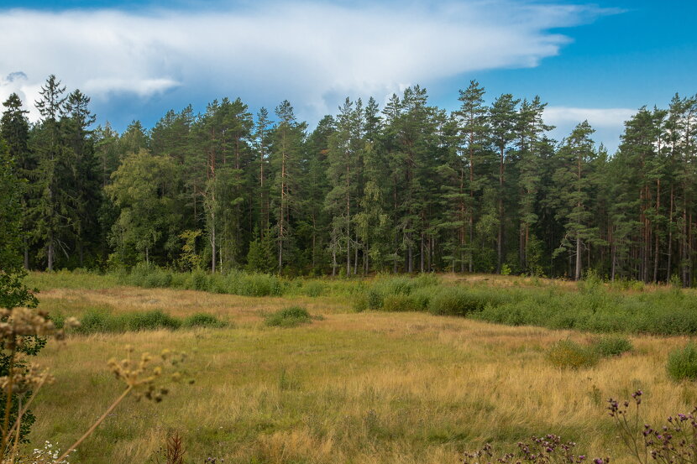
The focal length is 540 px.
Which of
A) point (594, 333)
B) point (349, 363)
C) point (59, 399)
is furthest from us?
point (594, 333)

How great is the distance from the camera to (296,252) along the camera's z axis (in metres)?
54.7

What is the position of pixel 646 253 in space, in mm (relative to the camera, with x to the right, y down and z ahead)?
(28487, 2173, 52637)

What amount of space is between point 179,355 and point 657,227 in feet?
193

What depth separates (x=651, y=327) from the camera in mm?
22400

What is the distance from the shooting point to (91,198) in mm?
55540

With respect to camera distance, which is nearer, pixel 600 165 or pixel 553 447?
pixel 553 447

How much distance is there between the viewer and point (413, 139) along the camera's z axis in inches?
2093

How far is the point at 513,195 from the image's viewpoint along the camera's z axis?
57.1 metres

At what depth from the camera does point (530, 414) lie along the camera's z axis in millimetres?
9600

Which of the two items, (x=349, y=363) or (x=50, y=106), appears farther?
(x=50, y=106)

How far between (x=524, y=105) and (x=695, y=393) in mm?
48457

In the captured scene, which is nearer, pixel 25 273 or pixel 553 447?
pixel 553 447

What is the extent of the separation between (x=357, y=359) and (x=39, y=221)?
144ft

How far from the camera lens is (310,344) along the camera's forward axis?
18.4m

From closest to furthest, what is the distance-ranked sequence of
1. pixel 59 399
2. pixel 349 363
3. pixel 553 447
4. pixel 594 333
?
pixel 553 447 < pixel 59 399 < pixel 349 363 < pixel 594 333

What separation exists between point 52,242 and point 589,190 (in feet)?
173

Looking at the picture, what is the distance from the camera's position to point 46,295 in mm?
30060

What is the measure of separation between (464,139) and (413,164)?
539 centimetres

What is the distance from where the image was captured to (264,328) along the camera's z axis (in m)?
22.1

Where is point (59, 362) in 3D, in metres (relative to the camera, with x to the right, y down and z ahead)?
(-7.52, 3.41, 13.59)

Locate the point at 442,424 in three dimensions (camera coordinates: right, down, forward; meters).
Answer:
(1.58, 3.27, 8.99)

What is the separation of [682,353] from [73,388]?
13788 mm
